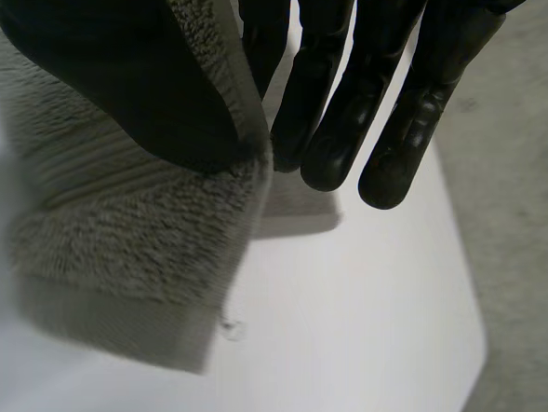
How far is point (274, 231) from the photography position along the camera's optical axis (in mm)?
324

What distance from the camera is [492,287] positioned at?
65.4cm

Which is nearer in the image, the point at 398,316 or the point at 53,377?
the point at 53,377

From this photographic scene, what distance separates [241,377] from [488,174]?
0.553 m

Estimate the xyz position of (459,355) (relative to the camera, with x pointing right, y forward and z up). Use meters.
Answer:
(0.289, 0.574, -0.233)

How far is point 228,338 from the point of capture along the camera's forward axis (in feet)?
0.905

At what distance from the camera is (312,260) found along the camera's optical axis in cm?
35.5

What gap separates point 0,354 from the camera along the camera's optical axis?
6.81 inches

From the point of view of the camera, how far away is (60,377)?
19.0 centimetres

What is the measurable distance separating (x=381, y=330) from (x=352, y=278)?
0.268ft

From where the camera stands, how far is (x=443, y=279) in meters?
0.585

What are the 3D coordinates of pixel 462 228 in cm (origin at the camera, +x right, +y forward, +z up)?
(34.4, 66.8, -4.1)

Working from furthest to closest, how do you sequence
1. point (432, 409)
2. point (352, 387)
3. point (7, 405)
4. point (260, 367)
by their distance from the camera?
point (432, 409) → point (352, 387) → point (260, 367) → point (7, 405)

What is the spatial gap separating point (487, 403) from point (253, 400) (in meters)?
0.623

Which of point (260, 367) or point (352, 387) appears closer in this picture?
point (260, 367)

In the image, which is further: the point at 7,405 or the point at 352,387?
the point at 352,387

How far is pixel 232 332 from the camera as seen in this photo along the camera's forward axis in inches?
10.97

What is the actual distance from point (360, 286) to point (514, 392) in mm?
486

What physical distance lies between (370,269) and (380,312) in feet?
0.171

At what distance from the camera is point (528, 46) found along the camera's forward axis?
55.5 centimetres

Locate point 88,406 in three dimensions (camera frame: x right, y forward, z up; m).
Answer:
(-0.101, 0.199, -0.109)

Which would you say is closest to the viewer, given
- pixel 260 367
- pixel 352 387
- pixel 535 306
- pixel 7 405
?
pixel 7 405

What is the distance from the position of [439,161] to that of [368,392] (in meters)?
0.441
